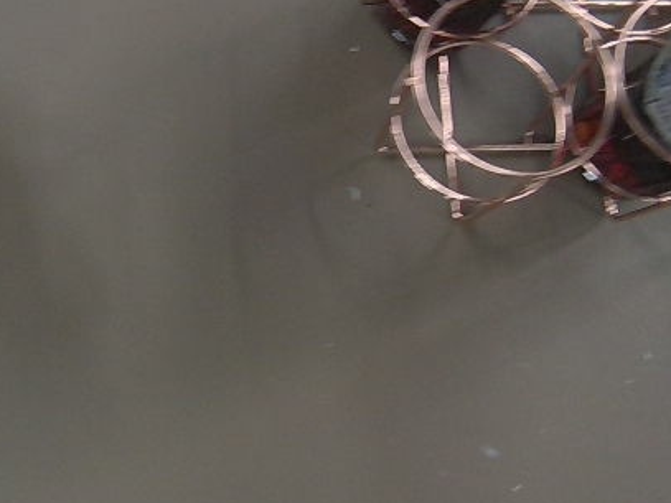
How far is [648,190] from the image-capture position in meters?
0.391

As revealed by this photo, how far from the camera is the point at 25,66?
42.3cm

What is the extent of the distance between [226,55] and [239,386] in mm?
188

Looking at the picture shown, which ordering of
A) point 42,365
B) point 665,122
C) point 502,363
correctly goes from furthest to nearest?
point 502,363 → point 42,365 → point 665,122

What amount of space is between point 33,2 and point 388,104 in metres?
0.214

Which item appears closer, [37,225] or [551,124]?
[37,225]

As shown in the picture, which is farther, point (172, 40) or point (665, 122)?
point (172, 40)

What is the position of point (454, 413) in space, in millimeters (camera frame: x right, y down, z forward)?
(64, 87, 425)

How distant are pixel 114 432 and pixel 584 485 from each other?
0.827 feet

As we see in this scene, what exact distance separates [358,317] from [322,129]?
0.108 metres

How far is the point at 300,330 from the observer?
16.60 inches

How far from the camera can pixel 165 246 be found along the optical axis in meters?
0.419

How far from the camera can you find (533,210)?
44.4cm

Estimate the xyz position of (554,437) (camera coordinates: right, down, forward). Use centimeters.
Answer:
(11.8, 10.0, 42.9)

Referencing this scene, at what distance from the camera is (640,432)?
43.4cm

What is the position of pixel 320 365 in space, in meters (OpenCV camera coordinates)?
(-0.008, 0.062, 0.420)

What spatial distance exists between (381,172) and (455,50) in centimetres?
8.6

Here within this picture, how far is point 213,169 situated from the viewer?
0.427 meters

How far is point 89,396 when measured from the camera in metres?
0.405

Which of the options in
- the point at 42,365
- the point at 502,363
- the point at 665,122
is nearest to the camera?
the point at 665,122

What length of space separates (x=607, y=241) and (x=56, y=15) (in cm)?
34.1

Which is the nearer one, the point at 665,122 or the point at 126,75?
the point at 665,122

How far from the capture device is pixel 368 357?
0.424m
